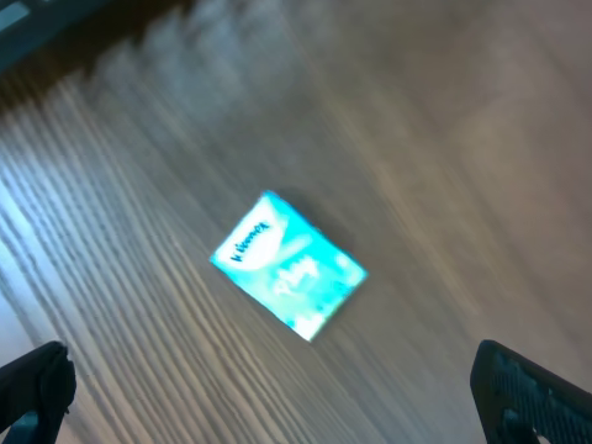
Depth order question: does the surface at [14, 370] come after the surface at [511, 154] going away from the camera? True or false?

false

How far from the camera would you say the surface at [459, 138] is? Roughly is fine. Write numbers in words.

twenty-six centimetres

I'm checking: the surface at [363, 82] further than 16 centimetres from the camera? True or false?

true

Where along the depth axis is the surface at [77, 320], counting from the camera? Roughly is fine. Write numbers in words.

twenty-five centimetres

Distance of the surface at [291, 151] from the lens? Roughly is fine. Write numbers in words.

twenty-five centimetres

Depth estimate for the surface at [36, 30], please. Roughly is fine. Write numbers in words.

twenty-two centimetres

